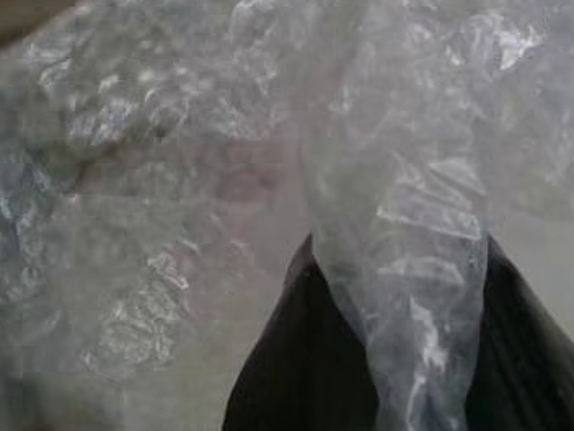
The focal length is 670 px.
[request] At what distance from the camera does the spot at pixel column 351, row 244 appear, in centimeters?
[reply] roughly 6.8 centimeters
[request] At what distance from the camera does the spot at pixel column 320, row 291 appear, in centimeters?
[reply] roughly 6.7 centimeters
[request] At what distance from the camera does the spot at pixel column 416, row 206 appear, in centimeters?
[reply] roughly 6.7 centimeters
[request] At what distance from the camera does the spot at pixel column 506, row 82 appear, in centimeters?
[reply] roughly 8.7 centimeters
